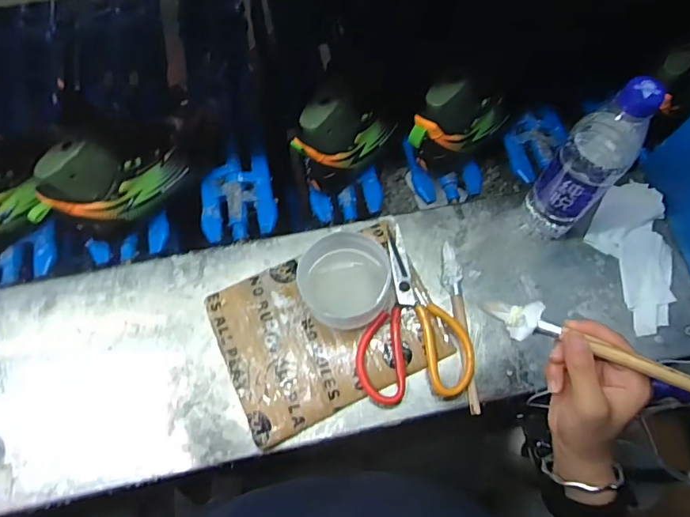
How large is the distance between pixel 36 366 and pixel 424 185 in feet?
1.681

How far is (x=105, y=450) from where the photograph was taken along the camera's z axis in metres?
0.496

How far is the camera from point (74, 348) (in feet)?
1.738

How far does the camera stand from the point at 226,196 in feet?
2.073

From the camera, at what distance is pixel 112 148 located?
1.747 feet

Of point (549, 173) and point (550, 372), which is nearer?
point (550, 372)

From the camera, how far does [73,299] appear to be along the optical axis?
0.551 meters

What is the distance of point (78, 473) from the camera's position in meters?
0.490

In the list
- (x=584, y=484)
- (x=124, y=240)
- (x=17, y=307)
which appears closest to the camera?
(x=584, y=484)

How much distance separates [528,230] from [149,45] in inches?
23.69

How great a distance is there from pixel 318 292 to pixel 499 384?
231 mm

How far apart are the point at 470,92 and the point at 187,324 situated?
1.396ft

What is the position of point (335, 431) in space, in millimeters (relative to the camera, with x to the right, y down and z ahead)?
(-10, 186, 505)

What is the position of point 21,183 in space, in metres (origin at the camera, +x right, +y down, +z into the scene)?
(-0.382, -0.089, 0.575)

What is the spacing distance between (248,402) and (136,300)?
18.0 centimetres

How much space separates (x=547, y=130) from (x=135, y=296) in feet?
1.989

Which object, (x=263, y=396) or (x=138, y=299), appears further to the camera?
(x=138, y=299)

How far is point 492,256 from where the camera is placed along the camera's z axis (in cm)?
56.9

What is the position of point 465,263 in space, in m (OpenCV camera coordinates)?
(0.148, 0.006, 0.565)

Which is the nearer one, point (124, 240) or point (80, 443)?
point (80, 443)

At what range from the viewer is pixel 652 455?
0.531 m

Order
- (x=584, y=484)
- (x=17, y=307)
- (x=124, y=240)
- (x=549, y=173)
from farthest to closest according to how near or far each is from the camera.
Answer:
(x=124, y=240), (x=17, y=307), (x=549, y=173), (x=584, y=484)

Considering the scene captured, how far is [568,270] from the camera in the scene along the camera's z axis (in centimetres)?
57.4
